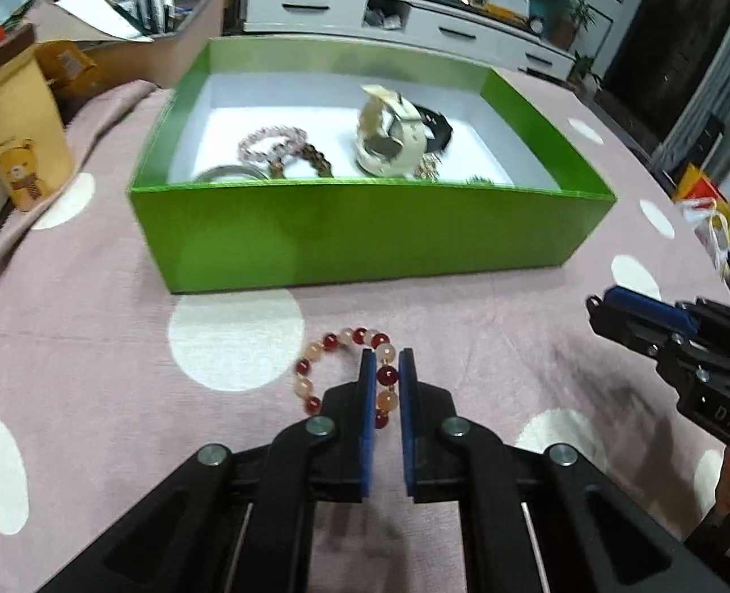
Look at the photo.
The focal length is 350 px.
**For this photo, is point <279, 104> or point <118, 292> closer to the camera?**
point <118, 292>

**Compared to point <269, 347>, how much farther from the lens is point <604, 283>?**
~2.9 inches

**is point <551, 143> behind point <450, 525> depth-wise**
yes

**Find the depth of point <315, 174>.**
~9.5 inches

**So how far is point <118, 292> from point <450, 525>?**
~8.4 inches

